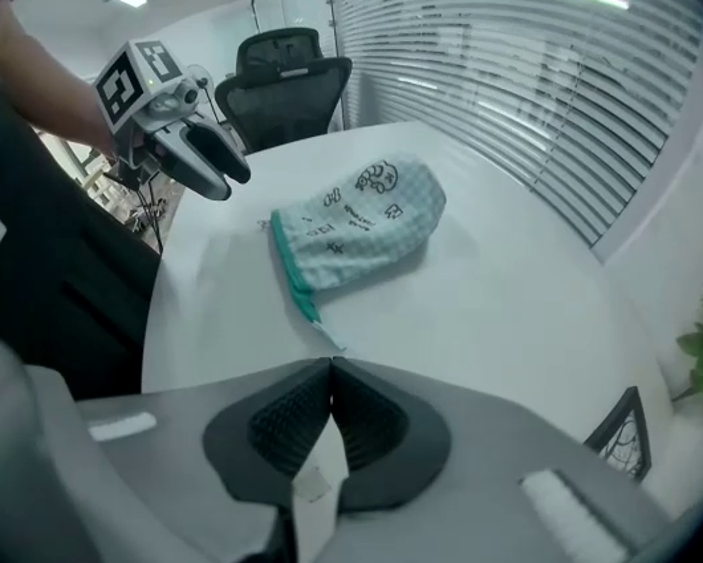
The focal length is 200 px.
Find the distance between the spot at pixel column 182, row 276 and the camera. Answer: I'd estimate 21.1 centimeters.
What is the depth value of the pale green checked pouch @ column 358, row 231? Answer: It's about 20.3 centimeters away.
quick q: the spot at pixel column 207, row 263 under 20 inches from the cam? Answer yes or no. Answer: yes
